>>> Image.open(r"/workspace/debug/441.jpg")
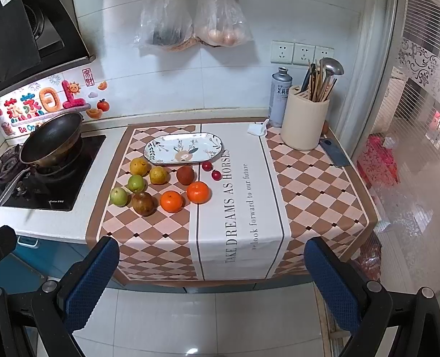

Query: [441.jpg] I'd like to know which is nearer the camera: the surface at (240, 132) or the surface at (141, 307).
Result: Going with the surface at (240, 132).
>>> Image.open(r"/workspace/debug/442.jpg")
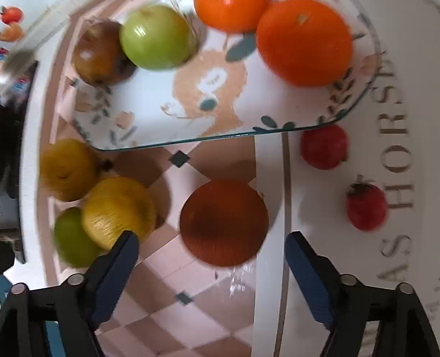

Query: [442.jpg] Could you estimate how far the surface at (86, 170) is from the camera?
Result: Close to 17.8 cm.
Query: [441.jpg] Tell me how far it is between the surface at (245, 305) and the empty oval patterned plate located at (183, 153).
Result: Best guess: 90.4 cm.
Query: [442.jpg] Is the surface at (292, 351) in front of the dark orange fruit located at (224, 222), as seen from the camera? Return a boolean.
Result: False
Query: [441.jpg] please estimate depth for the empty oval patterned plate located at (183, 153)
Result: I'd say 77.6 cm.
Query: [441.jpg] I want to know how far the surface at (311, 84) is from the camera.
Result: The surface at (311, 84) sits about 65.7 cm away.
